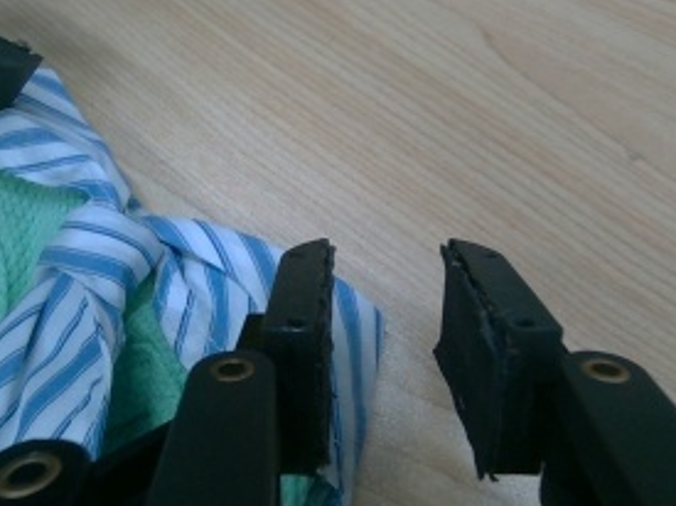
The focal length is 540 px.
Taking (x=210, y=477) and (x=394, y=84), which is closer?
(x=210, y=477)

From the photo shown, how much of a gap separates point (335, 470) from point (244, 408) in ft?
0.130

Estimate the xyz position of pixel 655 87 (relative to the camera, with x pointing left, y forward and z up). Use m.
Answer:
(-0.091, 0.151, 0.048)

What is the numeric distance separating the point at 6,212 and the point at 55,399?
0.188 feet

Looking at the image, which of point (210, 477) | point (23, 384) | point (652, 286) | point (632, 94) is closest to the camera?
point (210, 477)

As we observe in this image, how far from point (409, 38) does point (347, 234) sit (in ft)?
0.222

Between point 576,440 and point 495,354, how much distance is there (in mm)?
16

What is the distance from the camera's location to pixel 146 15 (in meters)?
0.172

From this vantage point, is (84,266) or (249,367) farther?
(84,266)

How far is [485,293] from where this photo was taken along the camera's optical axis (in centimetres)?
8.1

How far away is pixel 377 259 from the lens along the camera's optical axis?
137mm

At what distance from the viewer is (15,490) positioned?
0.054 metres

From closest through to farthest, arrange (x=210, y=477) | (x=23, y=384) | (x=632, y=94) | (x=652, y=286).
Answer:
(x=210, y=477) → (x=23, y=384) → (x=652, y=286) → (x=632, y=94)

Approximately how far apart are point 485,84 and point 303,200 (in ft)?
0.209

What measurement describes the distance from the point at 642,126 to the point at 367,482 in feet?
0.393

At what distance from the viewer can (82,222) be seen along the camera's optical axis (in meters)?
0.117

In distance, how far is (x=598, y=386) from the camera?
0.066 metres

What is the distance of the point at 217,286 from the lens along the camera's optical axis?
0.110 meters

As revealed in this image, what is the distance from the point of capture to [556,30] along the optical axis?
0.160 meters

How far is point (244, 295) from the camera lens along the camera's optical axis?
107 millimetres

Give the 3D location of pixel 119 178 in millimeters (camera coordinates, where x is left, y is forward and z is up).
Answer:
(56, 136, 19)

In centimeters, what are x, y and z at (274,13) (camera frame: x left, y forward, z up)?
(2.0, 16.9, 7.6)

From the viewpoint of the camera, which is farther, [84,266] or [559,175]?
[559,175]
